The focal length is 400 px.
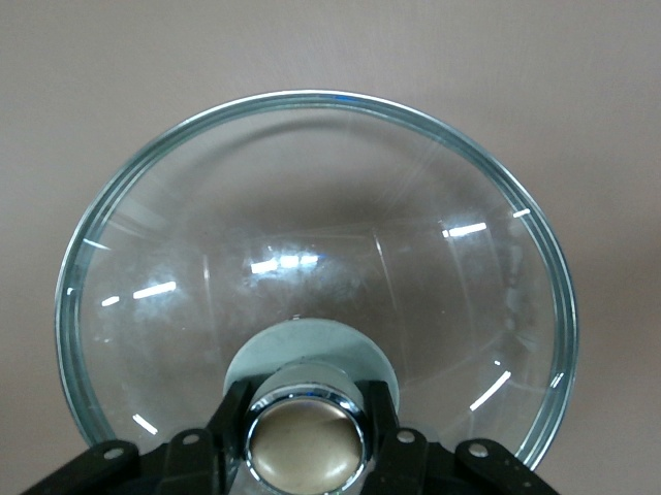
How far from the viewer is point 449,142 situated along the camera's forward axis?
0.683 ft

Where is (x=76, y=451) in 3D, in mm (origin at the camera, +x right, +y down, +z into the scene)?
(-174, 136, 270)

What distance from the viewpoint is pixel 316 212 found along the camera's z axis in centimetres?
22.5

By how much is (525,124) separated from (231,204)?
6.52 inches

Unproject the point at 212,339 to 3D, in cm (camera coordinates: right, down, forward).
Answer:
(-7.4, 5.3, 24.2)

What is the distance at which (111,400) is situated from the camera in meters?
0.247

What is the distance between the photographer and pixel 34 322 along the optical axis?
0.808 feet

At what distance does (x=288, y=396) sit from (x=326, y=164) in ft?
0.430

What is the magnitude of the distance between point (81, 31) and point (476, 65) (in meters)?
0.205

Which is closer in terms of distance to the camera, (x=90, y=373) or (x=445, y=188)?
(x=445, y=188)

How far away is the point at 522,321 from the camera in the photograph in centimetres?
23.2

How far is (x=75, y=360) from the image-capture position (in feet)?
0.595

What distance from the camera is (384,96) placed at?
211 mm

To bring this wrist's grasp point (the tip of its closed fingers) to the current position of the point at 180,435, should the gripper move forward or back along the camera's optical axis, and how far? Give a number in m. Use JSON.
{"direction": "back", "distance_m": 0.048}

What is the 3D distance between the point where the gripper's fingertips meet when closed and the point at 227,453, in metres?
0.045

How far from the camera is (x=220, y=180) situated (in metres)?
0.223

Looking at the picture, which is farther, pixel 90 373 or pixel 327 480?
pixel 90 373

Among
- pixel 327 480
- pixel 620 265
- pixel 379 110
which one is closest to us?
pixel 327 480

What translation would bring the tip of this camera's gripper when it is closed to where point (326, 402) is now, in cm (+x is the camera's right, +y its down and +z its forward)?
(0.8, -1.4, -3.7)

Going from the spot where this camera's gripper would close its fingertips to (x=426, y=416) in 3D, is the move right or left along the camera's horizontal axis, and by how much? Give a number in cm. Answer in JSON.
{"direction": "right", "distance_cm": 6.6}

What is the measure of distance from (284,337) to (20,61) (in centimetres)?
20.4

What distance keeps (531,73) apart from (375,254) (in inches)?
4.92

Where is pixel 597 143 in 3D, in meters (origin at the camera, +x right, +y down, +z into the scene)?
(0.143, -0.059, 0.214)

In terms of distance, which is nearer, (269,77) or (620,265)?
(269,77)

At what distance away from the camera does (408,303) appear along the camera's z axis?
23.6cm

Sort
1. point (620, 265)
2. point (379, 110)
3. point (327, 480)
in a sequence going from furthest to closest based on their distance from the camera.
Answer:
1. point (620, 265)
2. point (379, 110)
3. point (327, 480)

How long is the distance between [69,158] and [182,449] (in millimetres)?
187
